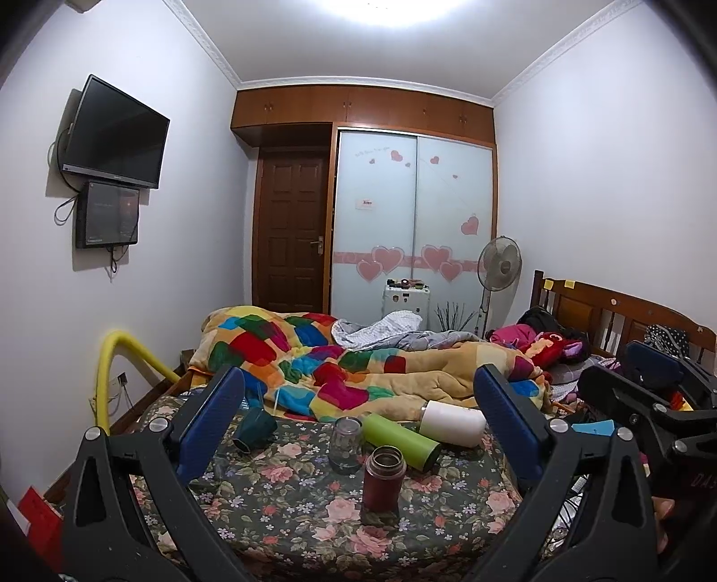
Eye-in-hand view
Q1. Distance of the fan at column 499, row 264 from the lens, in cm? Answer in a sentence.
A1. The camera sees the fan at column 499, row 264 at a depth of 188.0 centimetres.

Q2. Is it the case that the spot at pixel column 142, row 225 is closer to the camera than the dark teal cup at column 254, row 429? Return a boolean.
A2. False

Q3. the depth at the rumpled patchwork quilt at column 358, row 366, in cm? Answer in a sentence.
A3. The rumpled patchwork quilt at column 358, row 366 is at a depth of 102.1 centimetres.

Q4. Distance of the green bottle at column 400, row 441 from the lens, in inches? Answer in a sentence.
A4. From the lens, the green bottle at column 400, row 441 is about 17.9 inches away.

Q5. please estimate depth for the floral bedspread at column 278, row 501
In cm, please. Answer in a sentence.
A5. The depth of the floral bedspread at column 278, row 501 is 34.7 centimetres.

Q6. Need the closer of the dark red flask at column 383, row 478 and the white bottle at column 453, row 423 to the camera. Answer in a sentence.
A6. Checking the dark red flask at column 383, row 478 against the white bottle at column 453, row 423, the one with less depth is the dark red flask.

